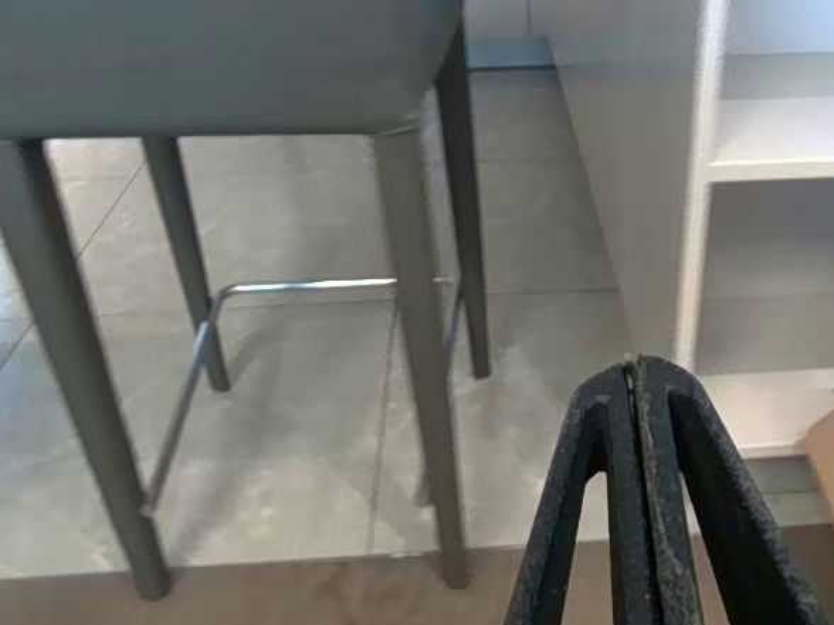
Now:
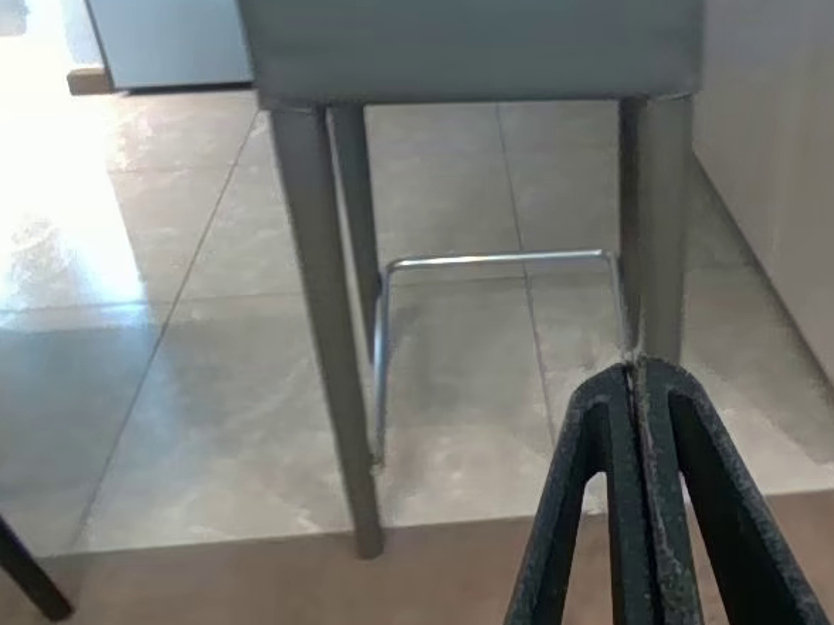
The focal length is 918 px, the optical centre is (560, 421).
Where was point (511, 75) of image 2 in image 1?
[213, 109]
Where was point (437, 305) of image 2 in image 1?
[295, 329]
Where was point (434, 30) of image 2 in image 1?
[122, 61]
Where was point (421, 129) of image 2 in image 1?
[331, 142]
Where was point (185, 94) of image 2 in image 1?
hidden
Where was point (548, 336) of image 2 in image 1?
[400, 363]
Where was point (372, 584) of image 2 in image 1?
out of view
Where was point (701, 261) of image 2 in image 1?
[579, 285]
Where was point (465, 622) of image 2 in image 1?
out of view
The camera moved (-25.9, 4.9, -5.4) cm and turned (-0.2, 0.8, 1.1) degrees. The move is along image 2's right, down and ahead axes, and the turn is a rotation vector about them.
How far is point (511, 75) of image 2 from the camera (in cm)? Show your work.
In image 1: (213, 109)
Lens distortion: small
Corrected for the turn = (213, 109) rotated by (0.2, -0.8, -1.1) degrees = (192, 111)
Disparity in x = 192 - 511 = -319 px
Pixels from centre = 192 - 560 = -368 px
Depth = (focal length · move right - pixels from centre · move ahead) / disparity = (918 · (-25.9) - (-368) · (-5.4)) / (-319) = (-23776.2 - 1987.2) / (-319) = -25763.4 / (-319) = 80.8 cm
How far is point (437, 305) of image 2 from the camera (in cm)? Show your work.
In image 1: (295, 329)
Lens distortion: small
Corrected for the turn = (295, 329) rotated by (0.2, -0.8, -1.1) degrees = (279, 331)
Disparity in x = 279 - 437 = -158 px
Pixels from centre = 279 - 560 = -281 px
Depth = (focal length · move right - pixels from centre · move ahead) / disparity = (918 · (-25.9) - (-281) · (-5.4)) / (-158) = (-23776.2 - 1517.4) / (-158) = -25293.6 / (-158) = 160.1 cm
